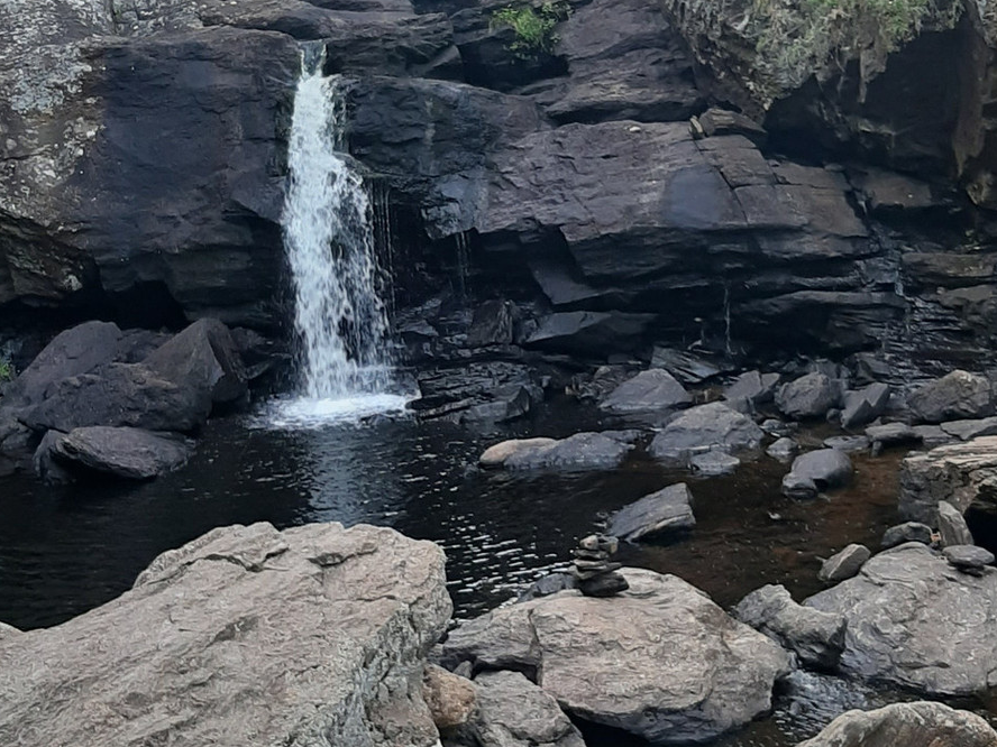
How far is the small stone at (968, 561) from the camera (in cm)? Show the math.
Endpoints: (941, 551), (994, 562)
Physical span: about 38.9 cm
Span in pixels = sqrt((994 - 941)^2 + (562 - 551)^2) = 54 px
Focal length: about 1010 px
Depth = focal length * physical span / span in pixels = 1010 * 38.9 / 54 = 727.6 cm
